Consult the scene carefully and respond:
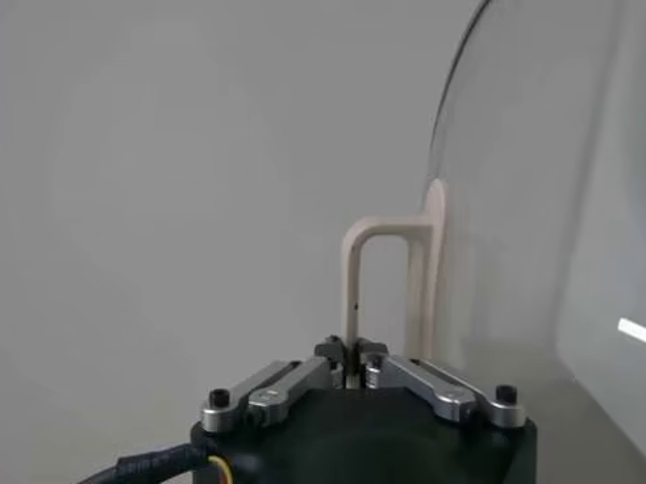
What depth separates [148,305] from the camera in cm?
61.1

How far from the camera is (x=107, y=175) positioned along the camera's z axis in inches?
22.16

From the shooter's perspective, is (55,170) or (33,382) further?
(33,382)

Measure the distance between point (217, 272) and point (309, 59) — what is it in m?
0.298

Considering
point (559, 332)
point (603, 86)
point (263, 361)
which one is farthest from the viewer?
point (263, 361)

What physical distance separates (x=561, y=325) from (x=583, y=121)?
0.252 metres

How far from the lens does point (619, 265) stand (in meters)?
0.441

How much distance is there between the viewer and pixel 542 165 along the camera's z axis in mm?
536

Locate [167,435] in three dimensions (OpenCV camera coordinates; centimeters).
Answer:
(-24.1, 30.0, 66.5)

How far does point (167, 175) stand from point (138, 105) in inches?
3.57

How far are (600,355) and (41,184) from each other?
27.87 inches

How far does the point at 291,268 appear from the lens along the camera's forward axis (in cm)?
58.1

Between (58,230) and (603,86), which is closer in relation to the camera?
(603,86)

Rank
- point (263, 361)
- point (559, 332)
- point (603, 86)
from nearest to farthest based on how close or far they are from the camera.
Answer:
point (603, 86) < point (559, 332) < point (263, 361)

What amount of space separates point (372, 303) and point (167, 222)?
29.5cm

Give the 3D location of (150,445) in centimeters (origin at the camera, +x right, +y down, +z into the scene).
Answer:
(-27.1, 31.9, 67.3)

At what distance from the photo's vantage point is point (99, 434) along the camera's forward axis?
675 millimetres

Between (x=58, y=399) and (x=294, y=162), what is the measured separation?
1.707 feet

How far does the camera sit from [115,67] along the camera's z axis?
526 millimetres

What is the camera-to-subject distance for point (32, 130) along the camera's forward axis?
0.549 meters

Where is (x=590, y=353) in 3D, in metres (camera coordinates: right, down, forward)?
(0.301, 0.125, 0.479)

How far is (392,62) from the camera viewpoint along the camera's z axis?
0.509 metres

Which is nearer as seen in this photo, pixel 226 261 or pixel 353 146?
pixel 353 146
